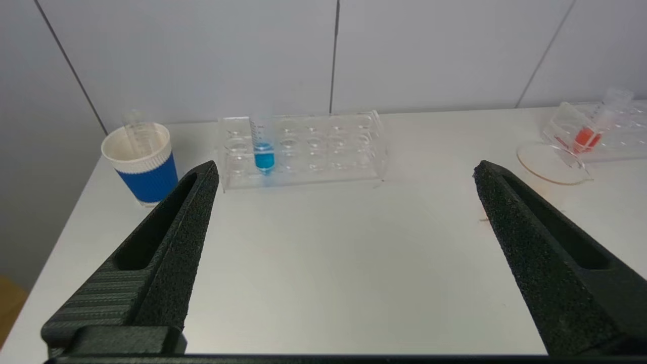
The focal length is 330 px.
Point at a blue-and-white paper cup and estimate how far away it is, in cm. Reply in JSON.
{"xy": [147, 172], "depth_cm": 39.8}
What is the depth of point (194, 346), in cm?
32.6
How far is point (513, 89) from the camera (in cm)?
64.8
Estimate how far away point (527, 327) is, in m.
0.35
